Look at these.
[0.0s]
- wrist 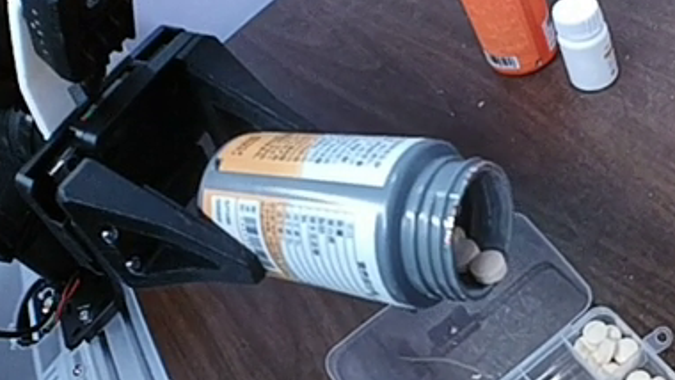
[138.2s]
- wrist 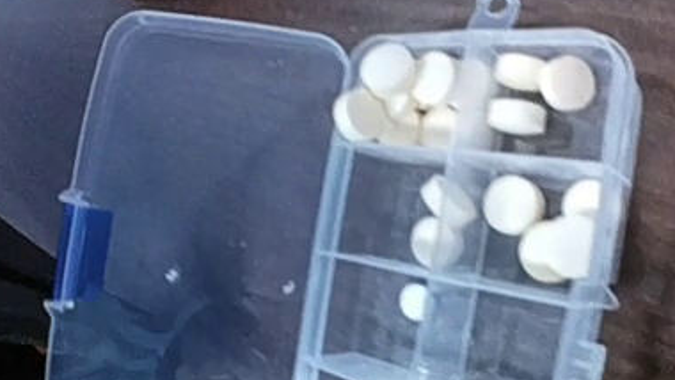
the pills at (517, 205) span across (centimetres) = 1.2
